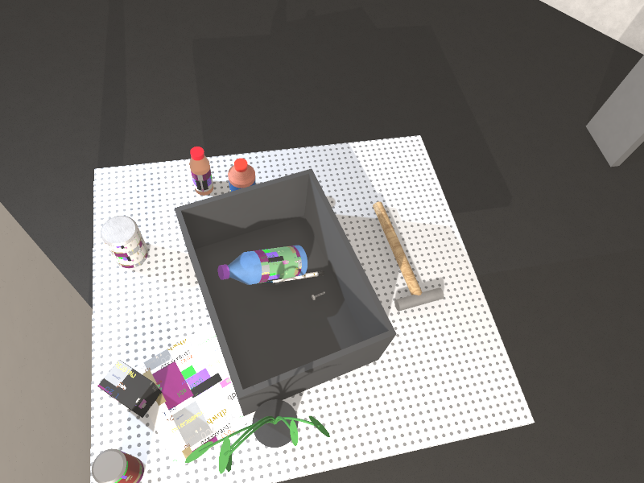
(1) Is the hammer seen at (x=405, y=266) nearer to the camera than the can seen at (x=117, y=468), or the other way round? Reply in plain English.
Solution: That would be the can.
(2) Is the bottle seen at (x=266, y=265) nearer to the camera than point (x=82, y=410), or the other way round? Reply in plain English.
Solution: That would be the bottle seen at (x=266, y=265).
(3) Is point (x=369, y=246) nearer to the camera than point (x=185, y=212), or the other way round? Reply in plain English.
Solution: That would be point (x=185, y=212).
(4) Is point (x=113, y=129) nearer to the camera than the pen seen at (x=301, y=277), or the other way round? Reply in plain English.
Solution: That would be the pen seen at (x=301, y=277).
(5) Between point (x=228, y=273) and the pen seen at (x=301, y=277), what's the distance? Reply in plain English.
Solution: That's roughly 18.6 cm.
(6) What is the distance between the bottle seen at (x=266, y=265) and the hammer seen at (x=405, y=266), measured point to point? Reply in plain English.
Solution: Around 32.9 cm.
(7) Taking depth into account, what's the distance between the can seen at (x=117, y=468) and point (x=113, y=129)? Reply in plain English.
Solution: It's about 195.3 cm.
